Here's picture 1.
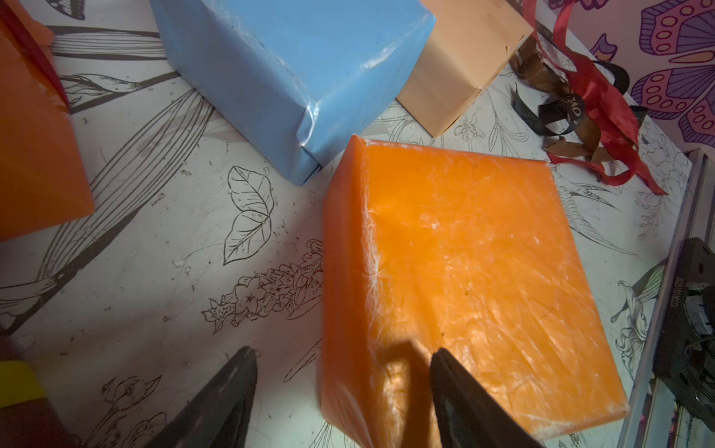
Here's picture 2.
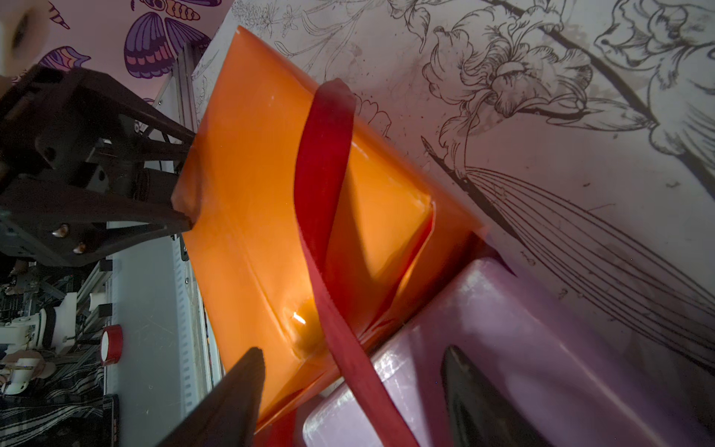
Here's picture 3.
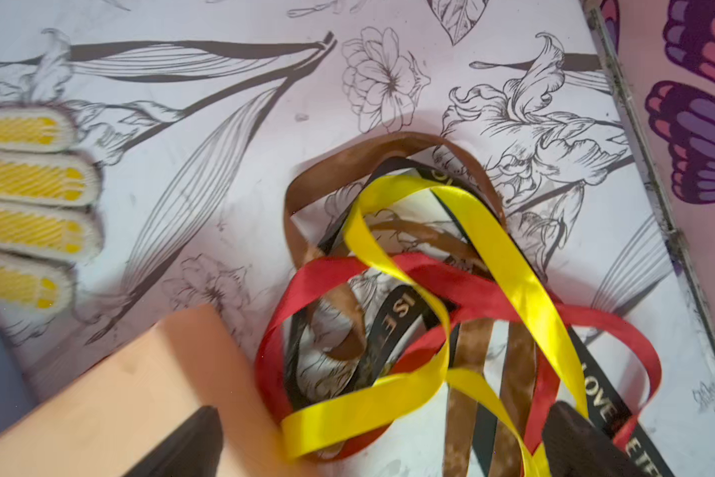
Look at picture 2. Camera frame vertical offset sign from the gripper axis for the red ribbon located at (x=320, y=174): Up
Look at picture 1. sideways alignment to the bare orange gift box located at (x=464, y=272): Right 5.6 cm
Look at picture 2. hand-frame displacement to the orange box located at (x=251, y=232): Left 5.3 cm, up 2.3 cm, forward 5.1 cm
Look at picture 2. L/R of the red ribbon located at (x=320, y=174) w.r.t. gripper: Left
